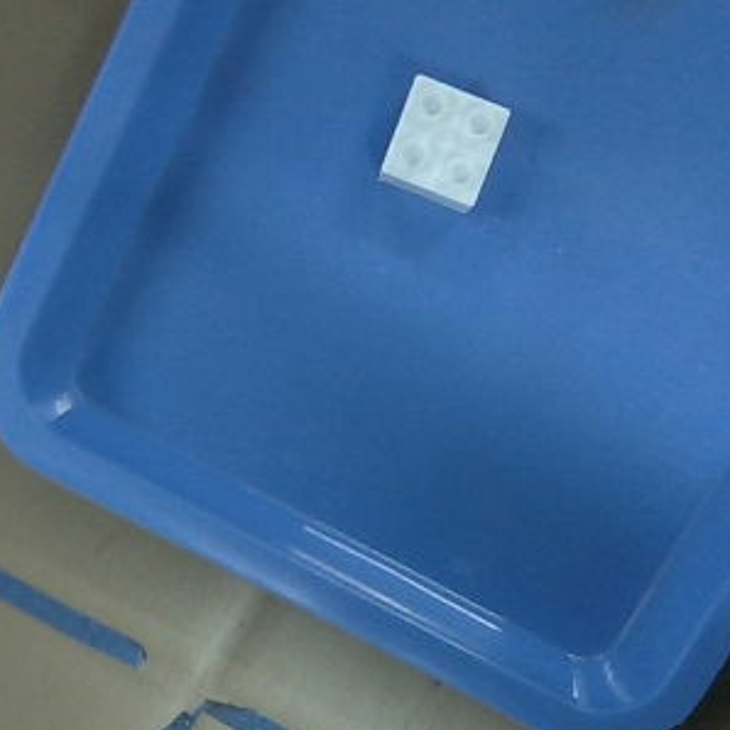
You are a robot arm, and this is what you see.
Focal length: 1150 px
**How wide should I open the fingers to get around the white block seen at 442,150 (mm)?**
30mm

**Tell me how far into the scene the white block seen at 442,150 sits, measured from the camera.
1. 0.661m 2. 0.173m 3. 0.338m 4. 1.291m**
3.

